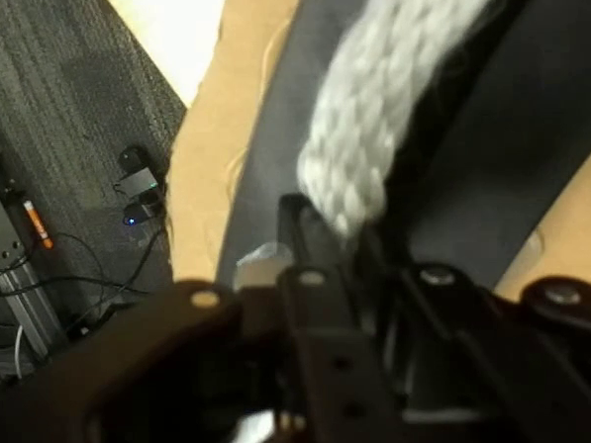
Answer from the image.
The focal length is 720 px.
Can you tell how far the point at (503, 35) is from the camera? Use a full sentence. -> The point at (503, 35) sits 0.15 meters from the camera.
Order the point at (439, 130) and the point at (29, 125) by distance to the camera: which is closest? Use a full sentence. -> In the depth comparison of the point at (439, 130) and the point at (29, 125), the closer one is the point at (439, 130).
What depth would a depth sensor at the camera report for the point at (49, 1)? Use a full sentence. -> Looking through the camera, the point at (49, 1) is about 1.21 meters away.
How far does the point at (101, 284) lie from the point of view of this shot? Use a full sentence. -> The point at (101, 284) sits 1.53 meters from the camera.
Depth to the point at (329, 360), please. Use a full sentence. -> The point at (329, 360) is at a depth of 0.10 meters.
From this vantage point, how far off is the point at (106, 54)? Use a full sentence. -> The point at (106, 54) appears at a camera distance of 1.24 meters.
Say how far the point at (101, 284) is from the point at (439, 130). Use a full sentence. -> The distance separating the point at (101, 284) and the point at (439, 130) is roughly 1.46 meters.
